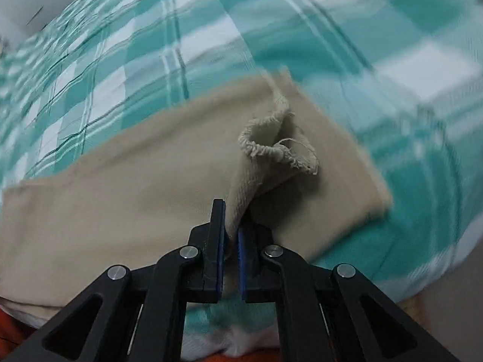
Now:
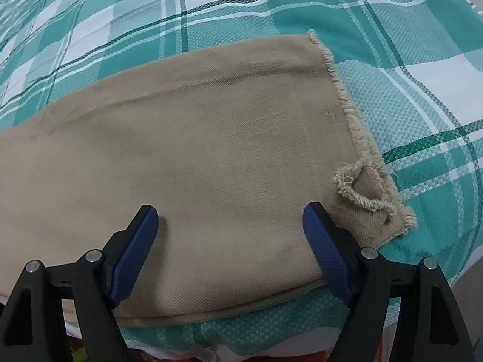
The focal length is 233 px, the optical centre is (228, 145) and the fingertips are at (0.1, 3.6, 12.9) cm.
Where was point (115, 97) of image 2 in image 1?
[137, 140]
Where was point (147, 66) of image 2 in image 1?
[160, 114]
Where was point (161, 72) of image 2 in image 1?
[171, 117]
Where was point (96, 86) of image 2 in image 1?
[121, 135]
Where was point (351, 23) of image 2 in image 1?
[317, 42]
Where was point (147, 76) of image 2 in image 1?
[161, 122]
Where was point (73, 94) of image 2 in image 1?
[103, 144]
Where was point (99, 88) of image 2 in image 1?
[123, 136]
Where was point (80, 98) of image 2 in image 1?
[109, 146]
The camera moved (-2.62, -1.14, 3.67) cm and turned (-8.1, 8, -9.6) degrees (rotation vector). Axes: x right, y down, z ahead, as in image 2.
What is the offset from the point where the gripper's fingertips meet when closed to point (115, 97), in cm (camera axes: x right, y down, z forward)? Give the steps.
Match in image 1: (137, 140)
Lens distortion: too large to triangulate
Depth ≈ 15.1 cm
Right of the camera ≈ -8.1 cm
Down from the camera ≈ -3.5 cm
From the fingertips = (right, down, depth) - fingertips = (-8.1, -3.5, 15.1) - (0.1, 3.6, 12.9) = (-8.2, -7.1, 2.2) cm
Is that point where the fingertips would close? no
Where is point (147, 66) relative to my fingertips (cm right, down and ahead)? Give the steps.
Match in image 1: (160, 114)
Lens distortion: too large to triangulate
Depth ≈ 15.1 cm
Right of the camera ≈ -5.7 cm
Down from the camera ≈ -5.6 cm
From the fingertips = (right, down, depth) - fingertips = (-5.7, -5.6, 15.1) - (0.1, 3.6, 12.9) = (-5.8, -9.2, 2.2) cm
Is that point where the fingertips would close? no
